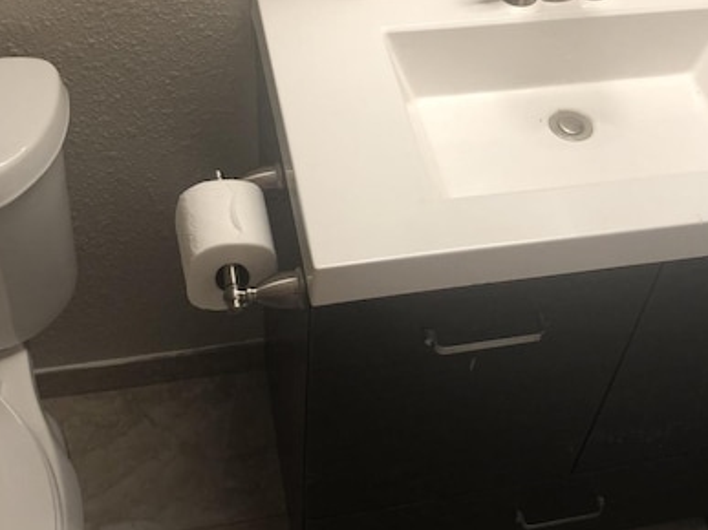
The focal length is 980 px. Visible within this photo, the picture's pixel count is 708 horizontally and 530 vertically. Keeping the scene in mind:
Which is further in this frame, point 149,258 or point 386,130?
point 149,258

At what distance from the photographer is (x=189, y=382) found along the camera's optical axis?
1.83 m

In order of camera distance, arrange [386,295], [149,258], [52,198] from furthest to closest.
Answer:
[149,258]
[52,198]
[386,295]

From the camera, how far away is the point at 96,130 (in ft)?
4.45

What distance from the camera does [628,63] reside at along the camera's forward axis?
1.27 meters

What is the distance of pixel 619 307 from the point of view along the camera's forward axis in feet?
3.46

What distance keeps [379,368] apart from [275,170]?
0.94ft

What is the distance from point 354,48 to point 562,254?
0.36m

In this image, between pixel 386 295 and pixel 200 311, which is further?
pixel 200 311

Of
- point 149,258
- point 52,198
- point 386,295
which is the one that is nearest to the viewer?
point 386,295

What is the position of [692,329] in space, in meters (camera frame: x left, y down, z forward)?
(-0.39, 0.08, 1.12)

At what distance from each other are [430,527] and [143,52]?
766mm

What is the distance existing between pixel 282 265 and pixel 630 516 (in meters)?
0.72

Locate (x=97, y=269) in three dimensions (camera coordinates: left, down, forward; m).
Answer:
(0.40, 0.01, 1.56)

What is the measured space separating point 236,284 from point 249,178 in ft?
0.52

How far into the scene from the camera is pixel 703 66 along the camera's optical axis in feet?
4.17

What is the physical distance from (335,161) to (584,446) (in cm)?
57

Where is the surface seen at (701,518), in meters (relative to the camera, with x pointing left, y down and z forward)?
(-0.60, 0.44, 1.70)

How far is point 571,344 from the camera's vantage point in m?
1.09

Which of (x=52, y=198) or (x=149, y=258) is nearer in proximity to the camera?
(x=52, y=198)

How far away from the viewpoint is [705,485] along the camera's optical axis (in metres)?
1.50

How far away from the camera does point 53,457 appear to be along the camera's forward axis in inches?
49.4

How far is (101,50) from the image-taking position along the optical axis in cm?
126
